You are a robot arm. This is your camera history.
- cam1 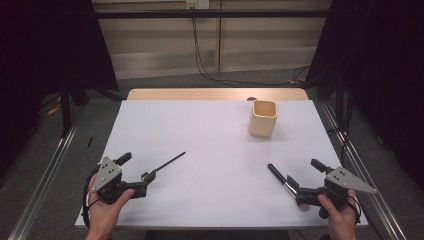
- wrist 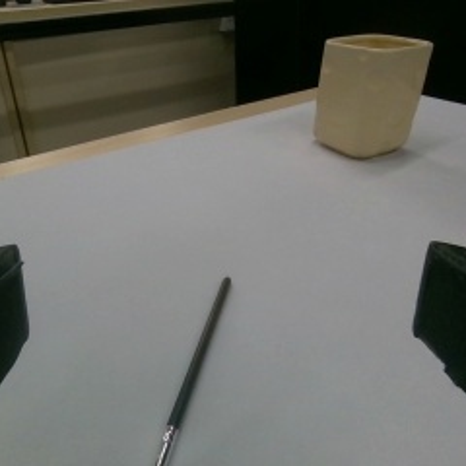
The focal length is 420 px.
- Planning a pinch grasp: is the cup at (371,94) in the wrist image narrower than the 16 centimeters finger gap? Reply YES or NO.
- YES.
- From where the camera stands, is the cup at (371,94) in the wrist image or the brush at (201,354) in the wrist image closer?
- The brush.
